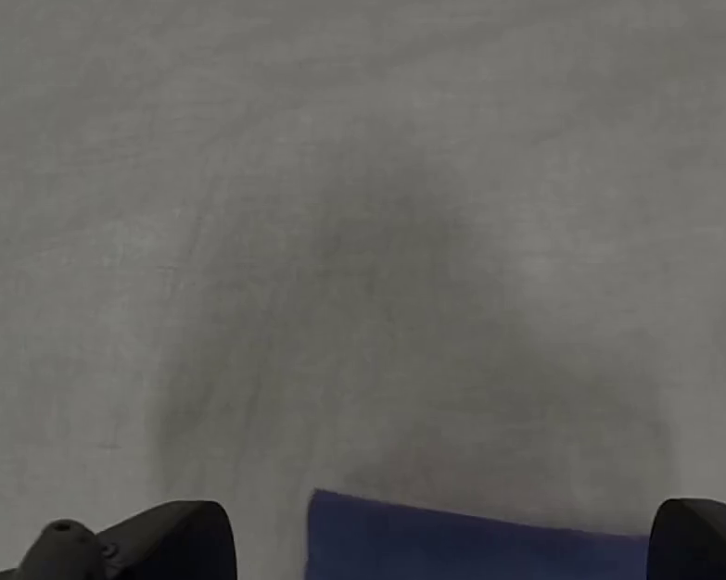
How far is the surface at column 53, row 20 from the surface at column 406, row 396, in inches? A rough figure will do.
~14 inches
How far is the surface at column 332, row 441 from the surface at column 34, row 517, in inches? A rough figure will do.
~4 inches
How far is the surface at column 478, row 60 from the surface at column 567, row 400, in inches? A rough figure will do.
~6 inches
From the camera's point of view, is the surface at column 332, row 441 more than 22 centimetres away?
no
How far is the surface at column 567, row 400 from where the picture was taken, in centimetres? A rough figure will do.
~13 centimetres
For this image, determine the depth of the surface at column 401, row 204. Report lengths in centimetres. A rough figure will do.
~17 centimetres
